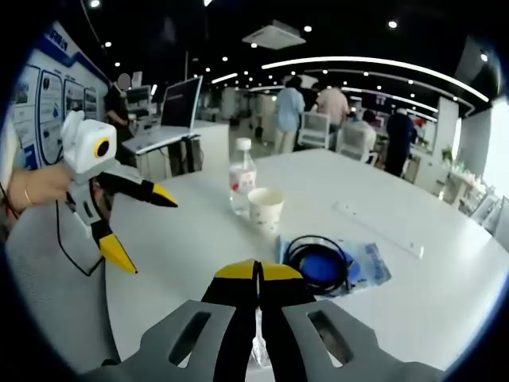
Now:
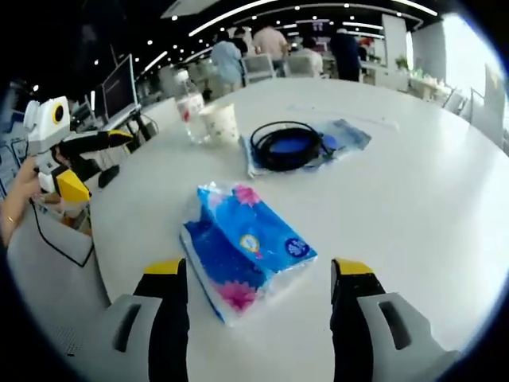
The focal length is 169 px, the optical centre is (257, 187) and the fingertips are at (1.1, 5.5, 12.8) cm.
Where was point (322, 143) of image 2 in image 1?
[347, 278]
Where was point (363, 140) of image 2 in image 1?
[384, 277]
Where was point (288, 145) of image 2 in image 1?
[317, 266]
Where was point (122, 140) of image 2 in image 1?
[164, 202]
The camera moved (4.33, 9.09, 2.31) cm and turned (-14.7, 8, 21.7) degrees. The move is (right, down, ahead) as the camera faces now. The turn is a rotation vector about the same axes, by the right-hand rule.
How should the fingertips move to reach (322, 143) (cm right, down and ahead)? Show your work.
In image 1: (347, 278)
Lens distortion: too large to triangulate
Estimated depth ~ 22.7 cm
Right of the camera ~ 9.4 cm
Down from the camera ~ -6.4 cm
Offset = (right, down, depth) - fingertips = (9.4, -6.4, 22.7) - (1.1, 5.5, 12.8) = (8.3, -11.9, 9.9) cm
Is that point where the fingertips would close? no
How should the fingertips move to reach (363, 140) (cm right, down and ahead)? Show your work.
In image 1: (384, 277)
Lens distortion: too large to triangulate
Estimated depth ~ 23.1 cm
Right of the camera ~ 17.5 cm
Down from the camera ~ -7.8 cm
Offset = (right, down, depth) - fingertips = (17.5, -7.8, 23.1) - (1.1, 5.5, 12.8) = (16.4, -13.3, 10.3) cm
Is that point where the fingertips would close? no
